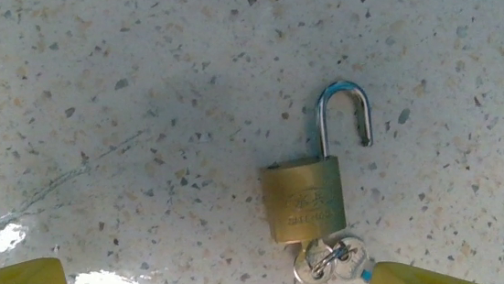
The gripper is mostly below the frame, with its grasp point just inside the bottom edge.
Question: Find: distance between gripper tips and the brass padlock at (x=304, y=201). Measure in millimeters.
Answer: 37 millimeters.

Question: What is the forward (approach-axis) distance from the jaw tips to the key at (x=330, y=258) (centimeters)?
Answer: 2.7 centimeters.

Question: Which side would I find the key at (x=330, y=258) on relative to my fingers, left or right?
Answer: Right.

